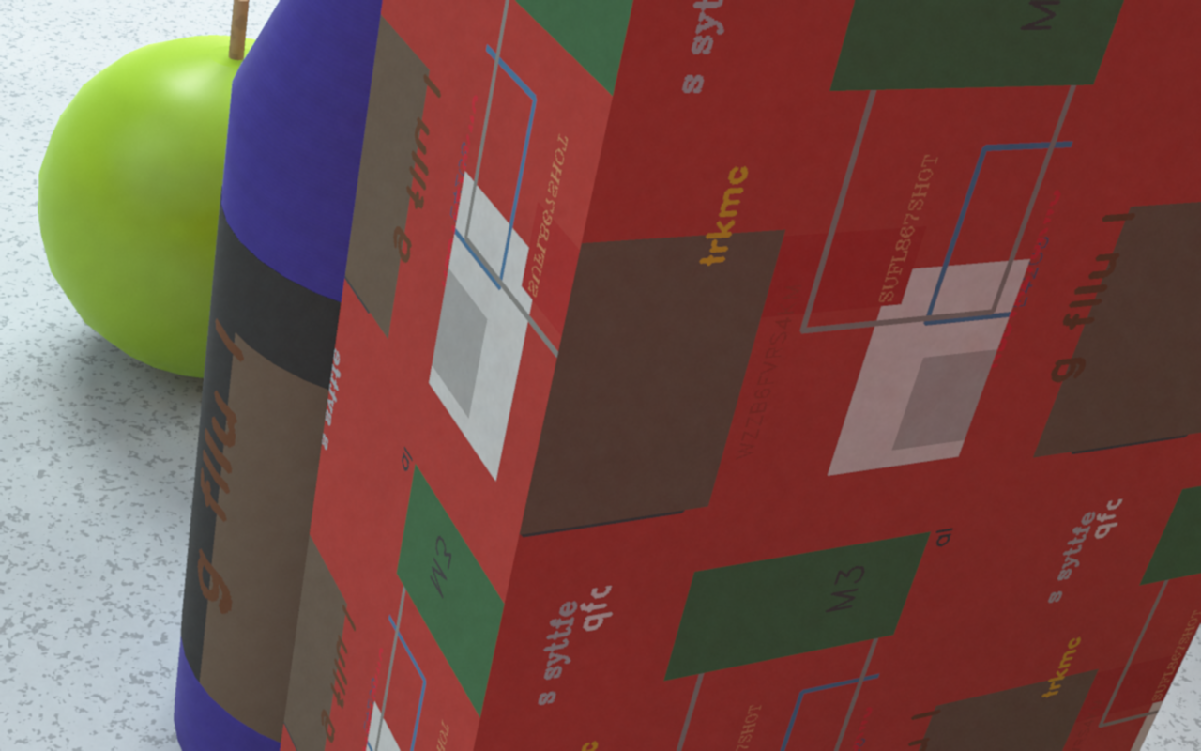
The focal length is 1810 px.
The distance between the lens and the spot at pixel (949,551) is 17.6 centimetres.
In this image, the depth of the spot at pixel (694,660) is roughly 16.8 centimetres.
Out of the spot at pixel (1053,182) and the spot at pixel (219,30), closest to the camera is the spot at pixel (1053,182).
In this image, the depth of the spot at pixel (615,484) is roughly 15.0 centimetres.
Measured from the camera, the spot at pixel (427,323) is 16.1 centimetres away.
